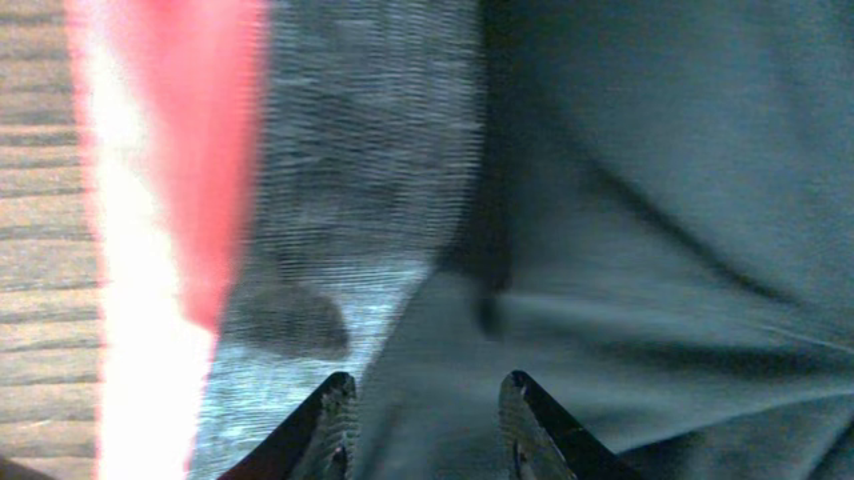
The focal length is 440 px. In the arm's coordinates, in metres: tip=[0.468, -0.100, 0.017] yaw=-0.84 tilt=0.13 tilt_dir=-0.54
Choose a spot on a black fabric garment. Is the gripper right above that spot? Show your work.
Black fabric garment: at (642, 278)
Going straight down, the gripper lands at: (414, 319)
Gap right in the image ≈ 0.063 m
Gap up in the image ≈ 0.011 m
Image right, in the arm's axes = (cos(yaw), sin(yaw)) = (cos(-0.84), sin(-0.84)) = (0.667, -0.745)
Image up, in the arm's axes = (-sin(yaw), cos(yaw)) = (0.745, 0.667)
Move = gap right × image right + gap up × image up = 0.063 × (0.667, -0.745) + 0.011 × (0.745, 0.667) = (0.050, -0.040) m
New position = tip + move = (0.468, -0.100) + (0.050, -0.040) = (0.518, -0.140) m
Length of the move = √(0.050² + (-0.040)²) = 0.064 m
Lined up (within 0.02 m)? 0.064 ≥ 0.02, so no
